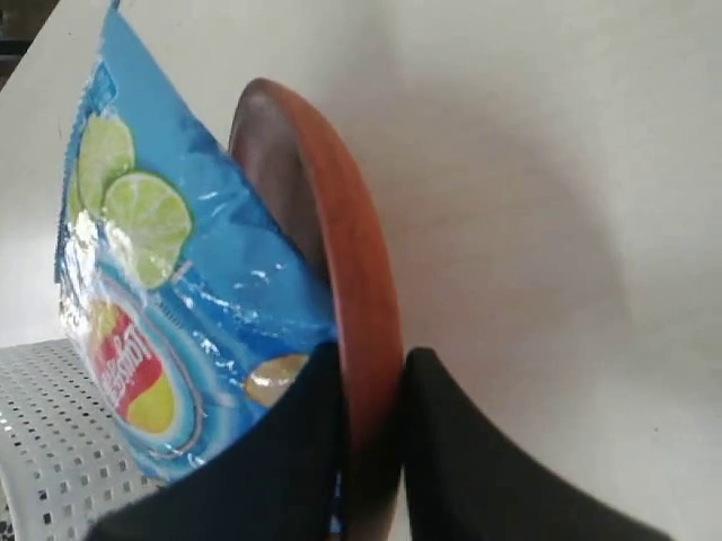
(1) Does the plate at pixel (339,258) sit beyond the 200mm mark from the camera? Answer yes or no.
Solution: No.
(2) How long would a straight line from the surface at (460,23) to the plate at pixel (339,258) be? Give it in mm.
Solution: 77mm.
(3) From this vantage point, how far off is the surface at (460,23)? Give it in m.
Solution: 0.140m.
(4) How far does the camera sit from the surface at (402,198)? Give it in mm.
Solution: 162mm.
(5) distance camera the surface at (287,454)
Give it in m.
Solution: 0.074m.
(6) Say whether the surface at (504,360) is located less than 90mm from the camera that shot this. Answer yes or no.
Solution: No.
